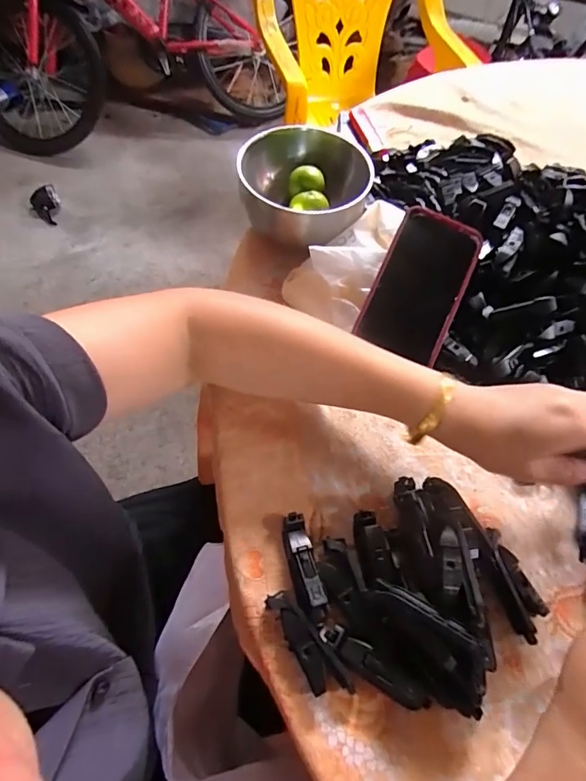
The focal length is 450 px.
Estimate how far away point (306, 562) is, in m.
0.303
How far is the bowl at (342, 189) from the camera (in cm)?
44.2
